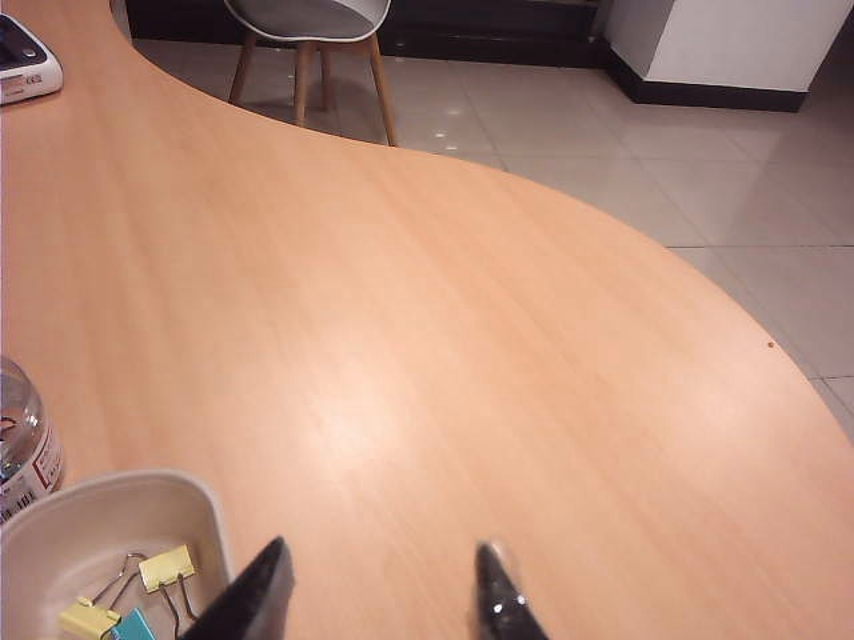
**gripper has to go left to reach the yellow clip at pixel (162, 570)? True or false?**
True.

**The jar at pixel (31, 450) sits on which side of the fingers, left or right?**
Left.

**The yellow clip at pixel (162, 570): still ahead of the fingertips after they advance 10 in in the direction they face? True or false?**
False.

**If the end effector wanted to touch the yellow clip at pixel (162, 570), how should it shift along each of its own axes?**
Left by 5.6 in; down by 8.3 in; forward by 5.8 in.

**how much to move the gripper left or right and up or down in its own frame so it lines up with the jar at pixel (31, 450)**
Left by 8.7 in; down by 6.3 in.

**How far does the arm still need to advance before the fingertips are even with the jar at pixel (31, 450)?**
7.3 in.

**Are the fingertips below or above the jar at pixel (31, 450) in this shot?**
Below.

